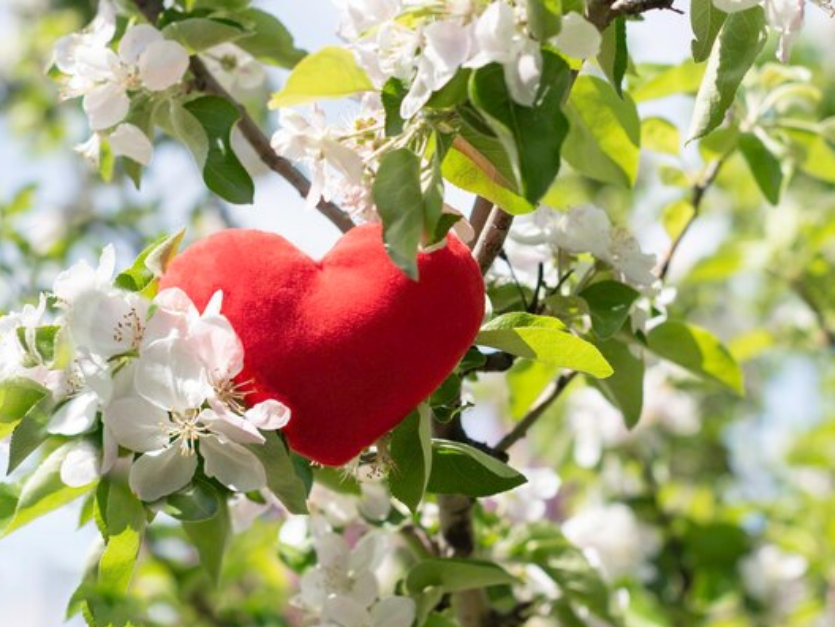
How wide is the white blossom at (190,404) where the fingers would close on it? Best guess: 5.2 centimeters.
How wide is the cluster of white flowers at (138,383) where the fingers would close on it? Best guess: 8.7 centimeters.
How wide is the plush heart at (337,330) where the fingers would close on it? Best guess: 9.2 centimeters.
